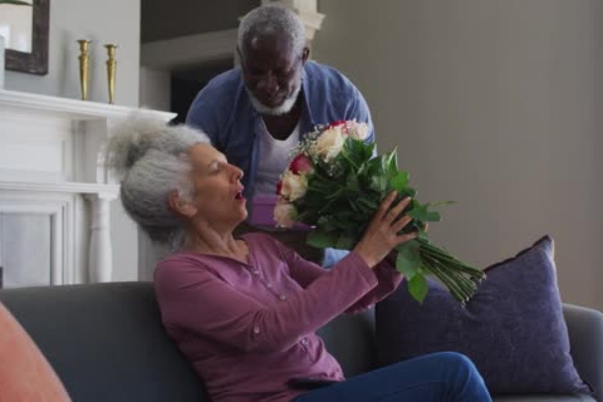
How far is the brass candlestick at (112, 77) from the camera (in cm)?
434.0
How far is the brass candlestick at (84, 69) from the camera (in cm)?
424.2
